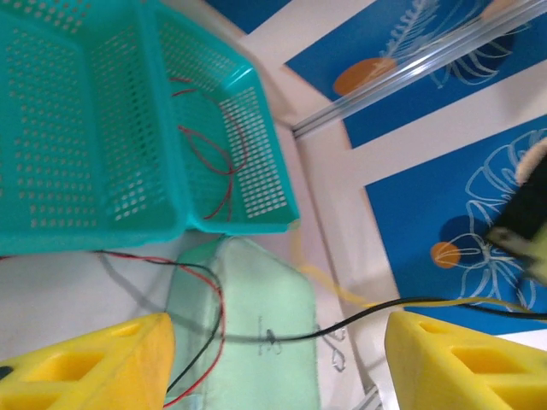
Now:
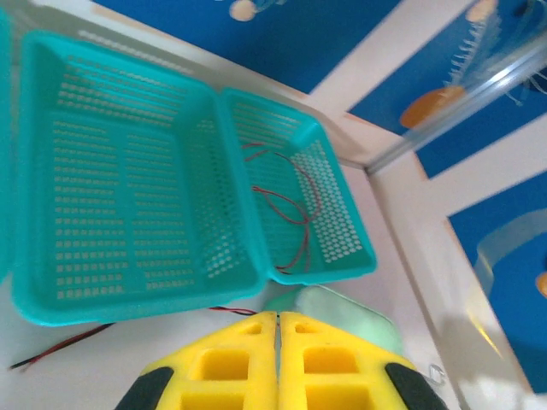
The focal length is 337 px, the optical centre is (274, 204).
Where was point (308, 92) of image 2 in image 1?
[246, 30]
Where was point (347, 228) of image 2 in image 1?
[273, 183]
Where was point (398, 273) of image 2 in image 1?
[314, 236]
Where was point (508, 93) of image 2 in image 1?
[431, 74]
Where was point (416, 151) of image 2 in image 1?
[344, 119]
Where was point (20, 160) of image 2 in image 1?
out of view
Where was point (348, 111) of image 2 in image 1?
[285, 63]
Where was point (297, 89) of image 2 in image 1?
[235, 23]
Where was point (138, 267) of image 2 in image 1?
[20, 198]
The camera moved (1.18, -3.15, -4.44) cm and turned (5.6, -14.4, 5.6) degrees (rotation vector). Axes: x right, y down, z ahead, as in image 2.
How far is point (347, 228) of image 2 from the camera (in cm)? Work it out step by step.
In image 1: (273, 183)
Lens distortion: small
Corrected for the turn = (273, 183) rotated by (-5.6, 14.4, -5.6) degrees = (359, 212)
Disparity in y = 212 - 228 = -16 px
Pixels from centre = 212 - 204 = 8 px
Depth = (focal length * move down - pixels from centre * move ahead) / disparity = (337 * (-3.15) - 8 * (-4.44)) / (-16) = (-1061.55 - (-35.52)) / (-16) = -1026.03 / (-16) = 64.1 cm
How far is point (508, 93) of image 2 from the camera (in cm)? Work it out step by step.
In image 1: (431, 74)
Lens distortion: small
Corrected for the turn = (431, 74) rotated by (-5.6, 14.4, -5.6) degrees = (527, 72)
Disparity in y = 72 - 93 = -21 px
Pixels from centre = 72 - 204 = -132 px
Depth = (focal length * move down - pixels from centre * move ahead) / disparity = (337 * (-3.15) - (-132) * (-4.44)) / (-21) = (-1061.55 - 586.08) / (-21) = -1647.63 / (-21) = 78.5 cm
